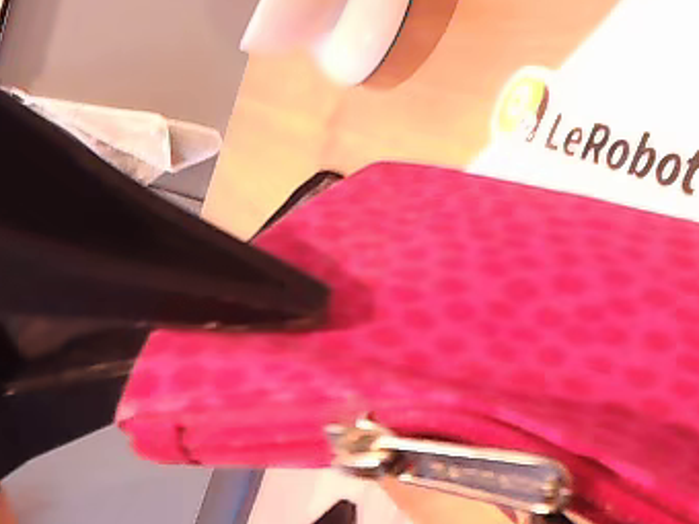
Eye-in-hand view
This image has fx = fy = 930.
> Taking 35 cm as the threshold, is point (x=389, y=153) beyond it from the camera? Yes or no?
Yes.
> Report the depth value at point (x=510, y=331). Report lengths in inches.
Close to 6.1 in.
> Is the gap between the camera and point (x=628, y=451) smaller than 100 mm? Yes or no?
No.
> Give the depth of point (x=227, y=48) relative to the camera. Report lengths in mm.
Somewhere near 2130 mm.
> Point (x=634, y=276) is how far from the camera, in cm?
Approximately 16.8 cm.
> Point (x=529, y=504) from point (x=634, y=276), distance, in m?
0.063 m
